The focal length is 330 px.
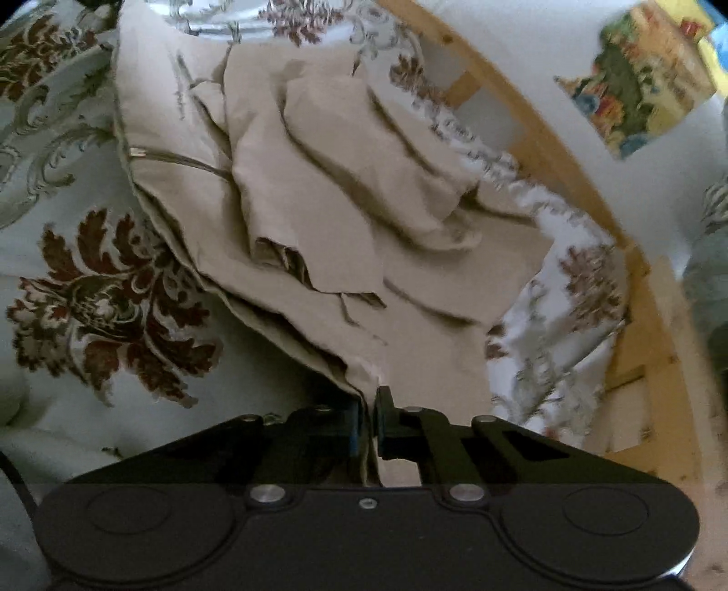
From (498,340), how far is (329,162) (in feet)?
0.84

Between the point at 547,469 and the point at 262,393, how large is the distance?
16.5 centimetres

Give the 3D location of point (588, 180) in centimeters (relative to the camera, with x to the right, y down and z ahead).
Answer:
(46.4, -28.2, 57.0)

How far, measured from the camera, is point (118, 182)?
7.87 inches

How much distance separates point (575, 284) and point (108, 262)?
1.860 ft

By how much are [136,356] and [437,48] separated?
796 mm

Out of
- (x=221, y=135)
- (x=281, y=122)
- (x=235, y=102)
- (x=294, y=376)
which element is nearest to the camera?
(x=294, y=376)

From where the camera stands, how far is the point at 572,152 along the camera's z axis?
23.75 inches

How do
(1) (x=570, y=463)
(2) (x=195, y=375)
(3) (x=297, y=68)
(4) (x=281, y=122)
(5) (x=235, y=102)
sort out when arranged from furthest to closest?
(3) (x=297, y=68) > (4) (x=281, y=122) > (5) (x=235, y=102) > (2) (x=195, y=375) > (1) (x=570, y=463)

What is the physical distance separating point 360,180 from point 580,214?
0.49 m

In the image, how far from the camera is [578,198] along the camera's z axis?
597mm

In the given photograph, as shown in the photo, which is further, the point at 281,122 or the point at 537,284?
the point at 537,284

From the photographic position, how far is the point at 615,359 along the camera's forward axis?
44.3 cm

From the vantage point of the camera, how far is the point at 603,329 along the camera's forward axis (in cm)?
46.1

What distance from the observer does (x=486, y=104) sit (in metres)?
0.60

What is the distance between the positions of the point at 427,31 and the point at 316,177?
1.942 ft

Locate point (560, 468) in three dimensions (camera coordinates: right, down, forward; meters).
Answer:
(0.043, 0.035, 0.061)

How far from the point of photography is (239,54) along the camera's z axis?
13.60 inches

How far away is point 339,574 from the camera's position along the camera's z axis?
3.6cm

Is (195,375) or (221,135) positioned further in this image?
(221,135)

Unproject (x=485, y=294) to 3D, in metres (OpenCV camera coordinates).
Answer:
(0.130, -0.021, 0.366)

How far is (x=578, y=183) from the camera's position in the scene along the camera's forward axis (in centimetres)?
58.3

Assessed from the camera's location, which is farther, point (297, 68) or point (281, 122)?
point (297, 68)
